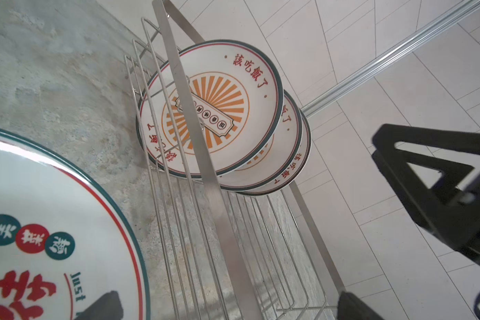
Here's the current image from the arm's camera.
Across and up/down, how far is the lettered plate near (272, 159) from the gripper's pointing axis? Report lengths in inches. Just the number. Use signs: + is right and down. [+2.7, +1.8]
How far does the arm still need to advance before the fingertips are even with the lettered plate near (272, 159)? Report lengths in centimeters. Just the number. 24.2
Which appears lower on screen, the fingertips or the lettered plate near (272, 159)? the fingertips
